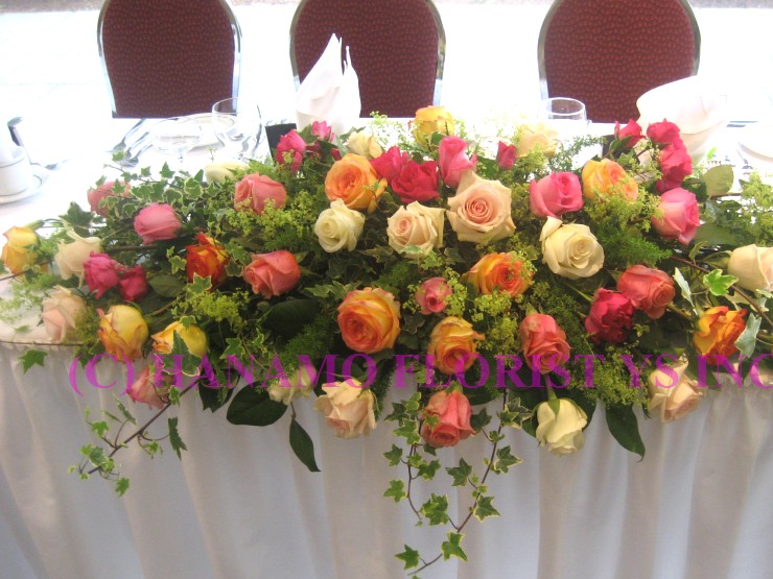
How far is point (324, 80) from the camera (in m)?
1.26
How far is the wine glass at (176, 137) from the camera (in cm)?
153.1
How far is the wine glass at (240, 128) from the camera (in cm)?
141.7
